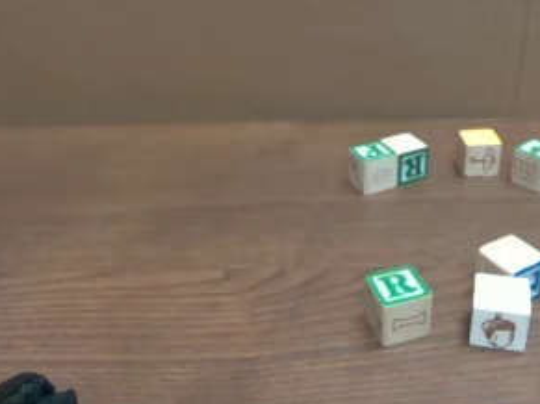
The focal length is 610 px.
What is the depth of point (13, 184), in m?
0.516
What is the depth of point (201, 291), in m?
0.385
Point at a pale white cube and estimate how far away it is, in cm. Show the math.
Location: (500, 332)
Opposite edges: (498, 349), (504, 277)
Apparent size = sqrt((504 - 498)^2 + (349 - 277)^2) = 72 px
Physical size ≈ 4.0 cm
Depth = focal length * physical size / apparent size = 610 * 4.0 / 72 = 33.9 cm
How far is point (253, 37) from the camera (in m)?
0.601
